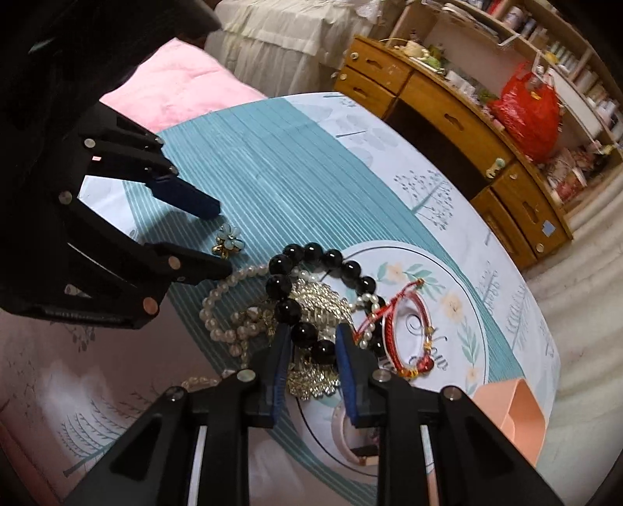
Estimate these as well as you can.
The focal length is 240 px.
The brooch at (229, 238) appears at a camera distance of 15.9 cm.
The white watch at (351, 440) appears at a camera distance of 12.5 cm.
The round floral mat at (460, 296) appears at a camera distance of 20.3 cm.
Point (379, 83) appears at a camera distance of 75.1 cm.
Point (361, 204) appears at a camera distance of 21.5 cm.
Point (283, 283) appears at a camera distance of 14.1 cm.
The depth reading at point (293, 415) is 12.5 cm.
